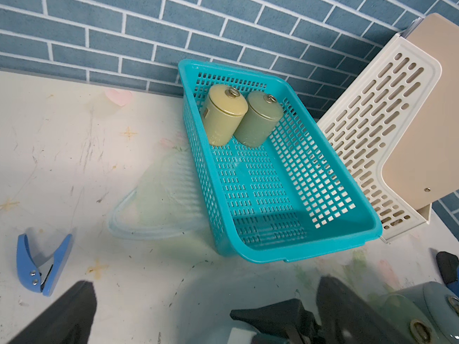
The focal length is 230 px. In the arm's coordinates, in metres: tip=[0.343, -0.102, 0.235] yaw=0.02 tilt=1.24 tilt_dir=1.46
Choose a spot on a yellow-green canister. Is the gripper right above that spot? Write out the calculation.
Yellow-green canister: at (263, 115)
Spot straight below the gripper: (131, 343)
Error right in the picture ≈ 0.170 m
Error up in the picture ≈ 0.324 m
Picture right, in the arm's axes = (cos(yaw), sin(yaw)) = (cos(0.02), sin(0.02)) = (1.000, 0.020)
Picture up, in the arm's axes = (-sin(yaw), cos(yaw)) = (-0.020, 1.000)
Move = error right · picture right + error up · picture up = 0.170 · (1.000, 0.020) + 0.324 · (-0.020, 1.000) = (0.164, 0.327) m
Goal = tip + move = (0.343, -0.102) + (0.164, 0.327) = (0.507, 0.225) m
Distance to move = √(0.164² + 0.327²) = 0.366 m
Lined up (within 0.02 m)? 0.366 ≥ 0.02, so no
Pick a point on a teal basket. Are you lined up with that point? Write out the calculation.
Teal basket: at (289, 207)
Spot straight below the gripper: (131, 343)
Error right in the picture ≈ 0.250 m
Error up in the picture ≈ 0.198 m
Picture right, in the arm's axes = (cos(yaw), sin(yaw)) = (cos(0.02), sin(0.02)) = (1.000, 0.020)
Picture up, in the arm's axes = (-sin(yaw), cos(yaw)) = (-0.020, 1.000)
Move = error right · picture right + error up · picture up = 0.250 · (1.000, 0.020) + 0.198 · (-0.020, 1.000) = (0.246, 0.203) m
Goal = tip + move = (0.343, -0.102) + (0.246, 0.203) = (0.589, 0.101) m
Distance to move = √(0.246² + 0.203²) = 0.319 m
Lined up (within 0.02 m)? 0.319 ≥ 0.02, so no
